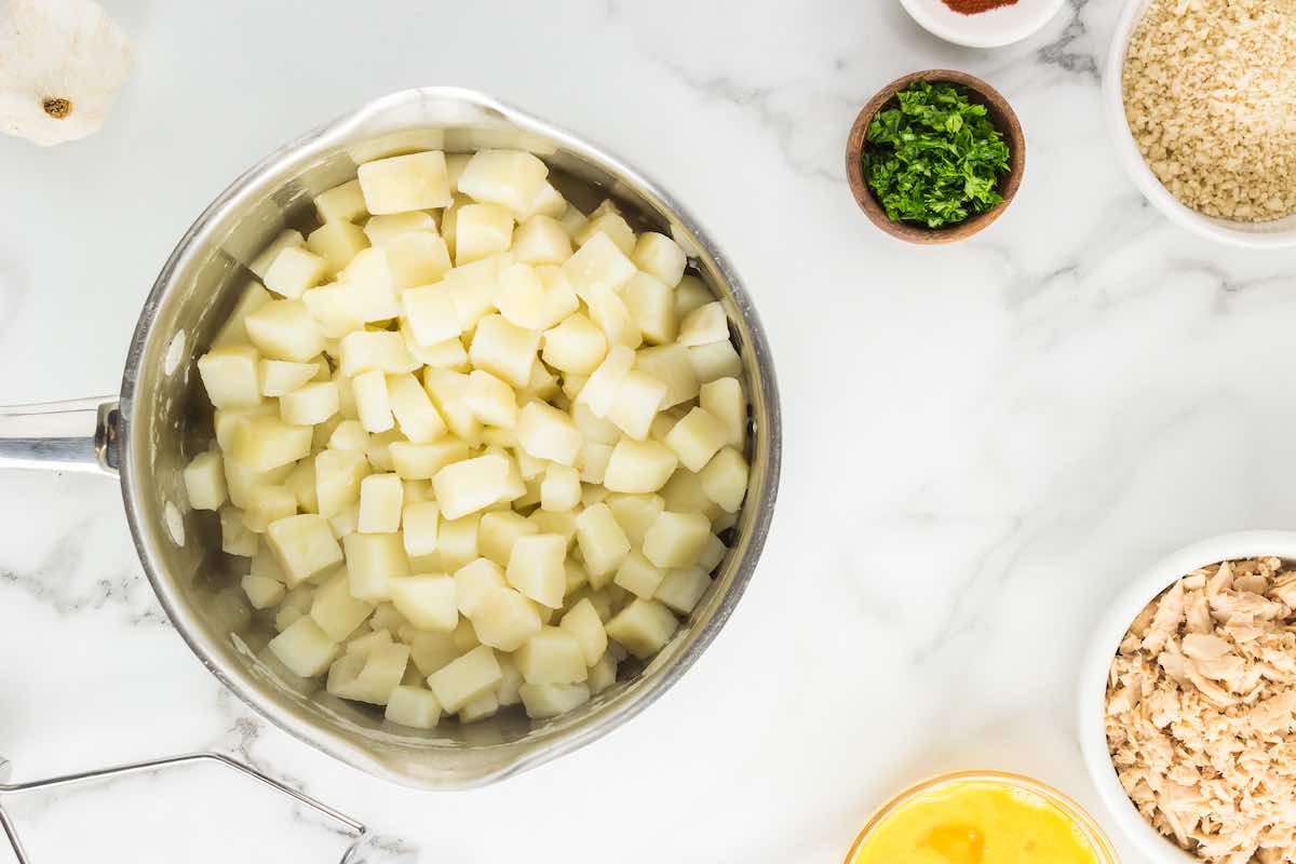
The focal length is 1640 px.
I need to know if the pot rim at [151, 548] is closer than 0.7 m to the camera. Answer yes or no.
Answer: Yes
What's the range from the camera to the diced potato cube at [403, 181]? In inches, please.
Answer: Somewhere near 20.0 in.
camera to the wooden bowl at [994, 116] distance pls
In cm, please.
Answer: Estimated at 54.9 cm.
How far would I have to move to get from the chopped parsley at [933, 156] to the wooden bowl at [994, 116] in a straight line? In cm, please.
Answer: The distance is about 2.7 cm.
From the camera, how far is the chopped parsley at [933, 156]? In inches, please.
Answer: The camera is 21.3 in from the chopped parsley at [933, 156].
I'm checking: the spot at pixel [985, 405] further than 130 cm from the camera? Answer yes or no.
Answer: No
